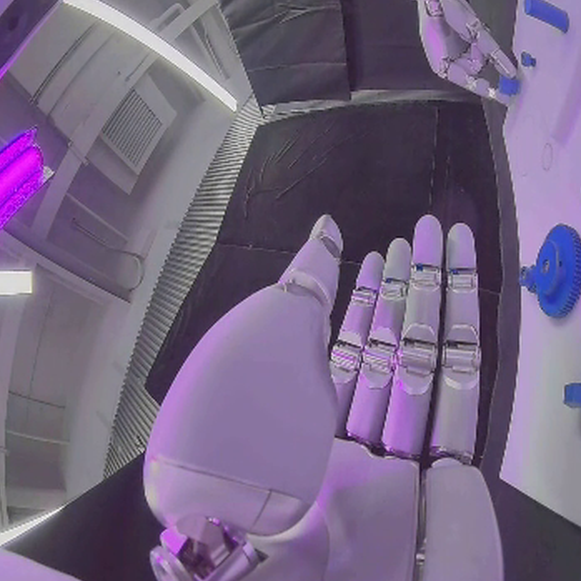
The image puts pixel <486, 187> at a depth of 62 cm.
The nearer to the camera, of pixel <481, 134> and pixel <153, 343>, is pixel <481, 134>.
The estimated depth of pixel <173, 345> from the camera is 108 cm.
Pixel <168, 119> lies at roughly 185 cm from the camera.
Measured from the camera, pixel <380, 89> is 106 cm away.
